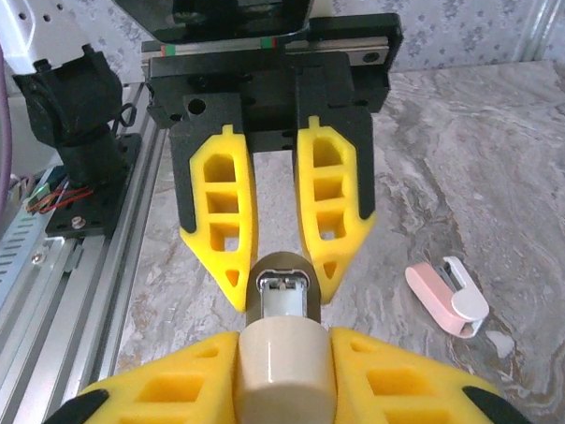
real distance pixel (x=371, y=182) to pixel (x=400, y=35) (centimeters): 5.6
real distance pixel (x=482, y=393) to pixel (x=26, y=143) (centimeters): 64.3
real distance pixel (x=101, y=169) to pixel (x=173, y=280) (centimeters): 17.5
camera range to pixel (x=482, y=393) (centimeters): 6.1
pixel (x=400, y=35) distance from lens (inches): 5.2
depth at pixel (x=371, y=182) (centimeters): 12.7
